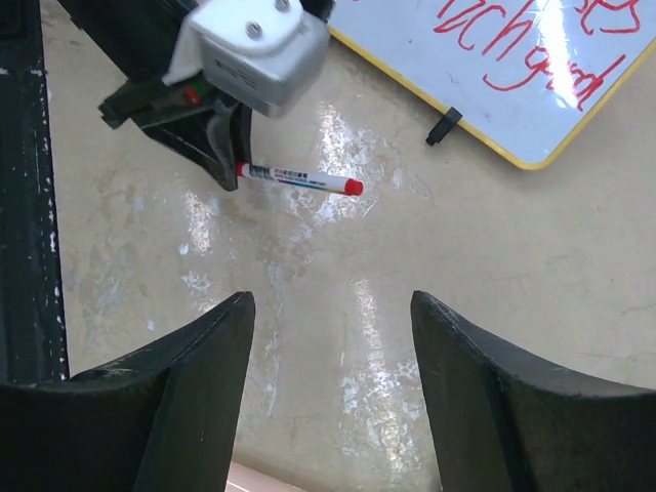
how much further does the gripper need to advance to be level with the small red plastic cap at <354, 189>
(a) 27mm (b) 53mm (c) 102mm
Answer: c
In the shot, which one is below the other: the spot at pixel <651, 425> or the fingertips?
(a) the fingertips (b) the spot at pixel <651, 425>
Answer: b
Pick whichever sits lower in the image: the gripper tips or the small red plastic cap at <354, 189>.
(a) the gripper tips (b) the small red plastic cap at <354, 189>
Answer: a
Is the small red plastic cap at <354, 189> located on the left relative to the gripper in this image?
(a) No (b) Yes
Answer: a
